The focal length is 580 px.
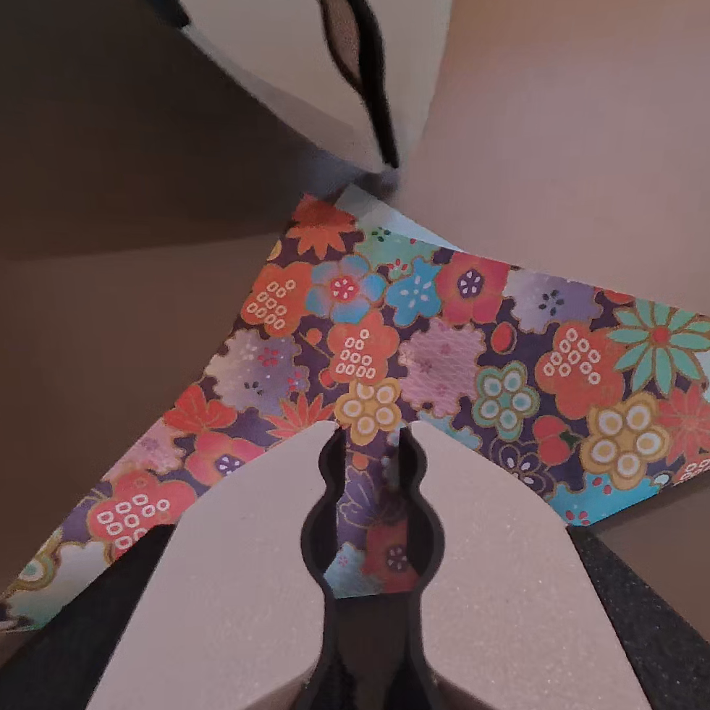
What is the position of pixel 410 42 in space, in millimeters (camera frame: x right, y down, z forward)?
(13, -65, 141)

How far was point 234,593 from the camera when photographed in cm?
7.8

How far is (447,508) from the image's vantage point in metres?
0.096

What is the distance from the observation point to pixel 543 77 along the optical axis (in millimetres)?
180

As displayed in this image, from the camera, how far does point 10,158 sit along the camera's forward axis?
17.4 cm

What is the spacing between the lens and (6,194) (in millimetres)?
170

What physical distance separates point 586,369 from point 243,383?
0.082 metres

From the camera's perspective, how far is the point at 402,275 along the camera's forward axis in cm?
15.5

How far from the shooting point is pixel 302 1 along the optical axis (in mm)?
131

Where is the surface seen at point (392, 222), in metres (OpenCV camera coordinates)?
(0.011, -0.033, 0.166)

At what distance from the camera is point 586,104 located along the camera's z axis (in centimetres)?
17.7

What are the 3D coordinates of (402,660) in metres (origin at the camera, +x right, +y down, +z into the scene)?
(0.011, 0.074, 0.128)

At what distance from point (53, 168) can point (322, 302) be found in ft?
0.268

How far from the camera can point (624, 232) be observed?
164 millimetres
